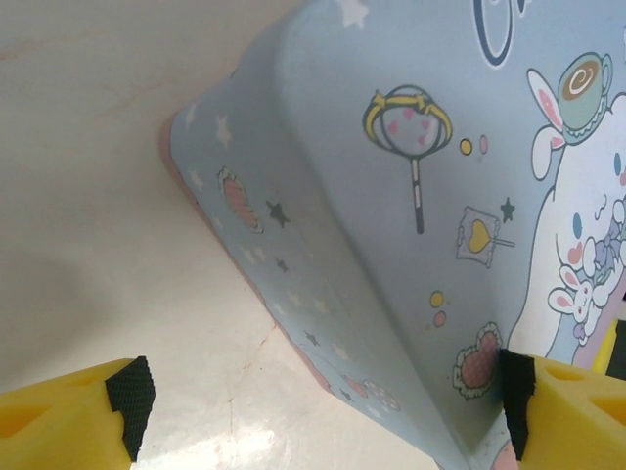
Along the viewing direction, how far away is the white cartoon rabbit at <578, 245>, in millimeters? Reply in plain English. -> Looking through the camera, the white cartoon rabbit at <578, 245> is about 114 millimeters away.
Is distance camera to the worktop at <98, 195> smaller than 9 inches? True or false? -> true
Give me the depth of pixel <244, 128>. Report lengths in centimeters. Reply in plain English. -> Pixel <244, 128> lies at roughly 7.0 centimeters from the camera.
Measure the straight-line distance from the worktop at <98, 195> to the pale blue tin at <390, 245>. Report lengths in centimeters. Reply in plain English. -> The distance of the worktop at <98, 195> from the pale blue tin at <390, 245> is about 8.0 centimeters.
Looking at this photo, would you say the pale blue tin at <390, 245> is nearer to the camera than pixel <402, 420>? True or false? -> true
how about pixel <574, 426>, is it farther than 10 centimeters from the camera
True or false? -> false
